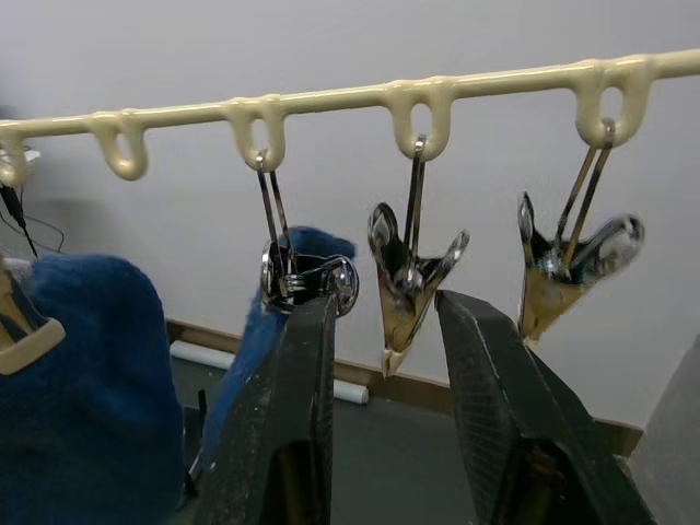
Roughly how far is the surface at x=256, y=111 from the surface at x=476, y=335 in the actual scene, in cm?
11.1 cm.
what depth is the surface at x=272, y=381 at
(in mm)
70 mm.
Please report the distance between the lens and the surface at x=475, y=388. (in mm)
77 mm.
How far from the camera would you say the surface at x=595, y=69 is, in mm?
127 mm.
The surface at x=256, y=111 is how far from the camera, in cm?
14.9 cm.
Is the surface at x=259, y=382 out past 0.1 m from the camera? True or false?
False.
